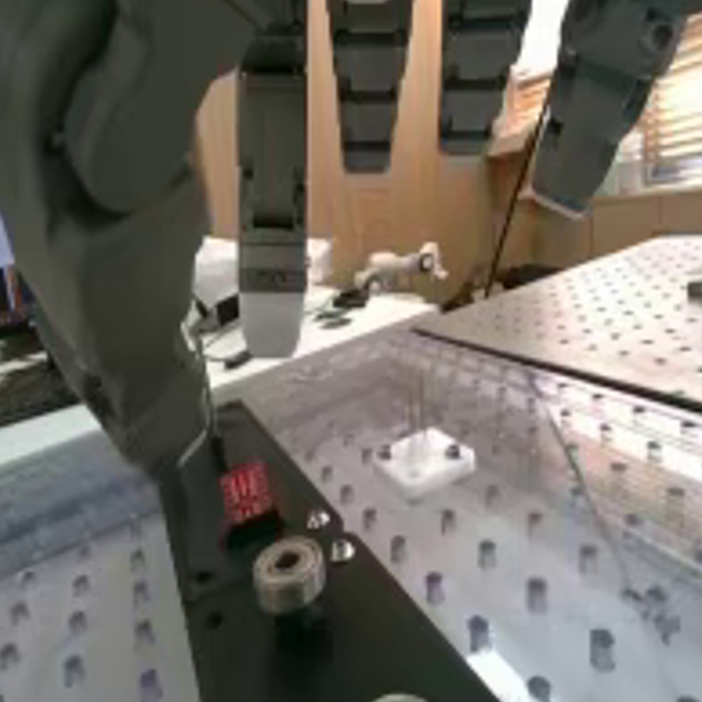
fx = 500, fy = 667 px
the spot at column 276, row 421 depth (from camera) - 0.35 m
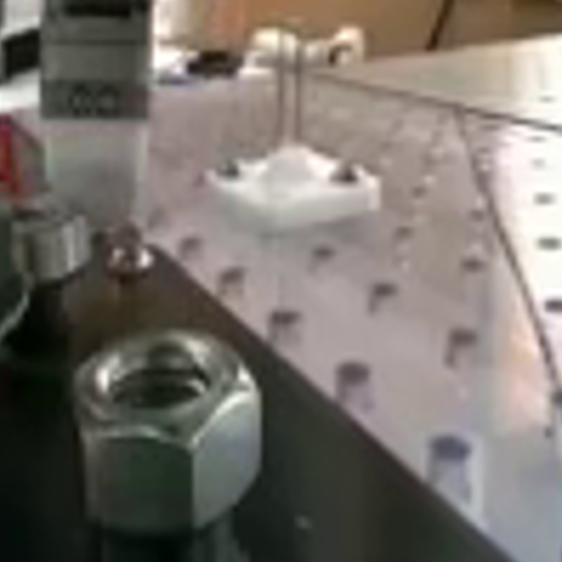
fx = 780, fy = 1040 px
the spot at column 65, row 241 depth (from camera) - 0.13 m
